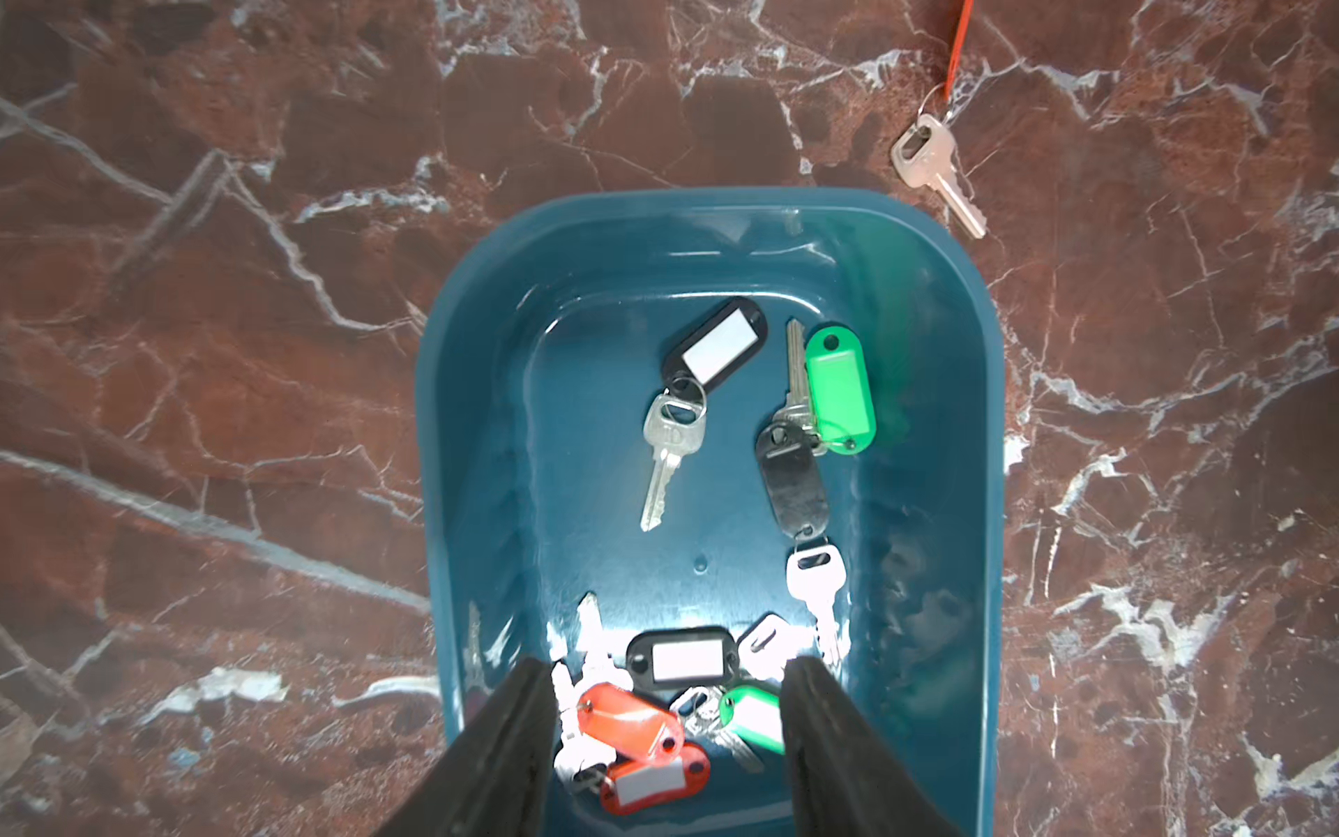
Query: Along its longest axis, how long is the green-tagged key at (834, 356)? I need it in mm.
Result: 49 millimeters
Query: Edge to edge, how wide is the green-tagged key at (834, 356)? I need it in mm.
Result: 23 millimeters
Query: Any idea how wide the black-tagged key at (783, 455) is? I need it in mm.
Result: 23 millimeters
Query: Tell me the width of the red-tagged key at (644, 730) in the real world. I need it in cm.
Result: 2.3 centimeters
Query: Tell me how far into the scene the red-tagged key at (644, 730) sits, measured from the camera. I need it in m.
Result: 0.199 meters
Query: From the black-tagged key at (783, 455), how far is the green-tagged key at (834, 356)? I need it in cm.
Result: 4.3 centimeters
